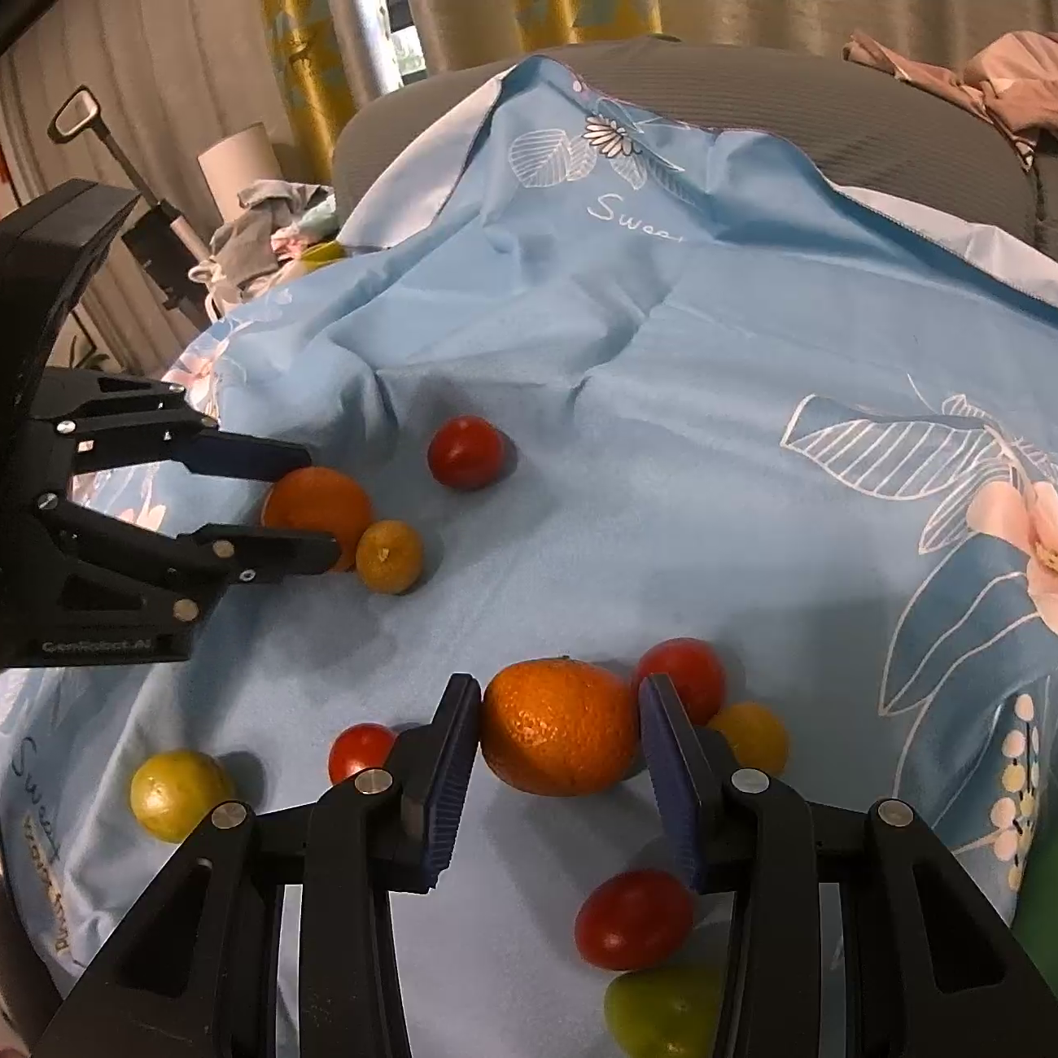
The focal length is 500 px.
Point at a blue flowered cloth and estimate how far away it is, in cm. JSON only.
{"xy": [796, 439], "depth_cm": 16.6}
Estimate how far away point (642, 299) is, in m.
0.261
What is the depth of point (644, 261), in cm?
29.6
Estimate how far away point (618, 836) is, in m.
0.123
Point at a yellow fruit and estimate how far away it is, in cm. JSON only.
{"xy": [389, 556], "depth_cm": 17.1}
